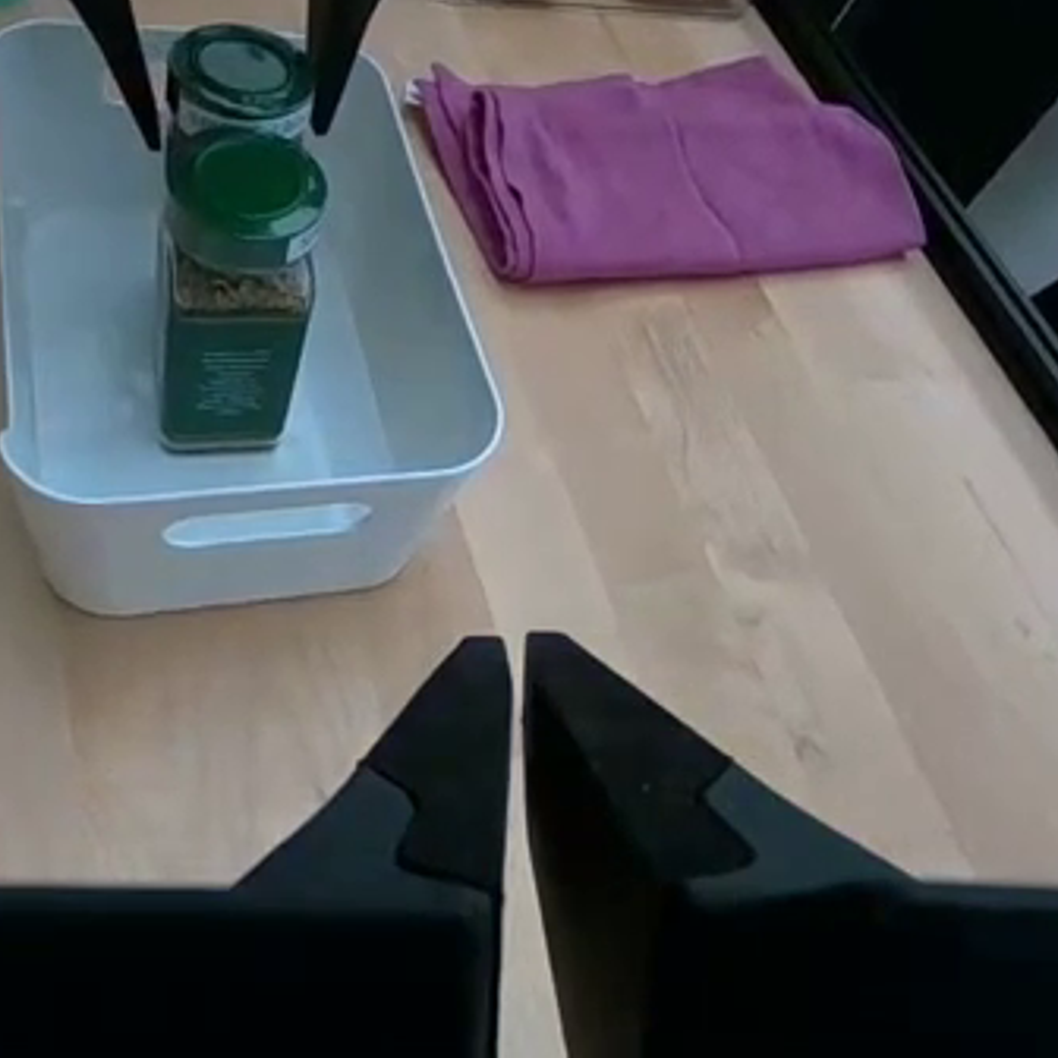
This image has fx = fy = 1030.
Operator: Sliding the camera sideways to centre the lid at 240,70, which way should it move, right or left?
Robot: Left.
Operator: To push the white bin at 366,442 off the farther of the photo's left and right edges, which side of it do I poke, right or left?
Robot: Left.
